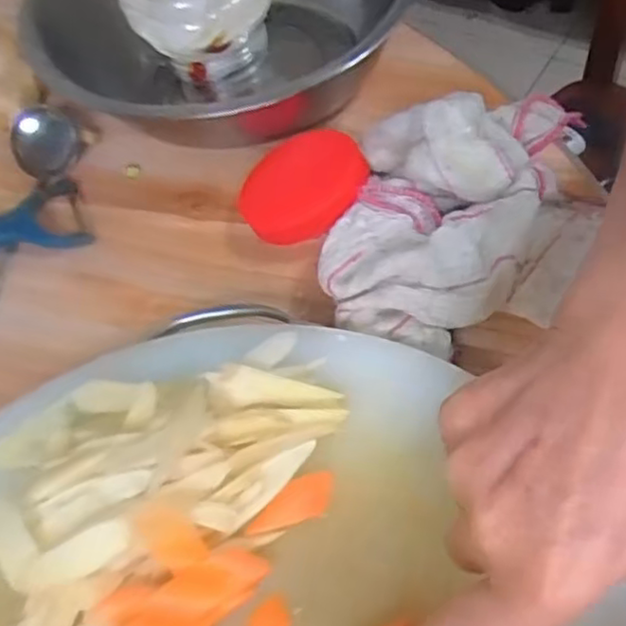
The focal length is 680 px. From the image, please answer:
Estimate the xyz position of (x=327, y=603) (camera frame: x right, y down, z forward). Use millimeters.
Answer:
(7, 132, 303)

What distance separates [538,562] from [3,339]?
37.9 centimetres

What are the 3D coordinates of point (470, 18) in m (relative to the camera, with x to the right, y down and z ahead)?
(0.381, -0.700, 1.612)

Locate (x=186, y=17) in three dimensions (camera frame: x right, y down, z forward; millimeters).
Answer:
(-85, -206, 505)

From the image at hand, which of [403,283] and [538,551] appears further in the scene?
[403,283]

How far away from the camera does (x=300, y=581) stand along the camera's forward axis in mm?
312

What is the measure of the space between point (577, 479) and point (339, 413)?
168 millimetres

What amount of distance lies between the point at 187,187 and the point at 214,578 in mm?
285

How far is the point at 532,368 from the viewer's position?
0.216 meters

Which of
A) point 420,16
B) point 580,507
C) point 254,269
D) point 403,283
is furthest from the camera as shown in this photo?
point 420,16

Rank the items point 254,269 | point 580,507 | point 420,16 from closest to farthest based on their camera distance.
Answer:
point 580,507 < point 254,269 < point 420,16

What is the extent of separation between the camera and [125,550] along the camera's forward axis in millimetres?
305

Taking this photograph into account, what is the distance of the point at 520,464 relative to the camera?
0.202 meters

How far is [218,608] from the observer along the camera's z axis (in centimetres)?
30.6

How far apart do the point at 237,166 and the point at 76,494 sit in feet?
0.856

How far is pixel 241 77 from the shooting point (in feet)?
1.869

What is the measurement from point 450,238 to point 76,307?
246mm

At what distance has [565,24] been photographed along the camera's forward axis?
1.583 metres

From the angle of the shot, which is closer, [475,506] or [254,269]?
[475,506]

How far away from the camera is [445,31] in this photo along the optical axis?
1618mm

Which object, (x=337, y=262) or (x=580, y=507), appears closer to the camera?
(x=580, y=507)

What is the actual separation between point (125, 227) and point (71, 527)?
0.242 meters

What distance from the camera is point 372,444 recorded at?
1.105 ft
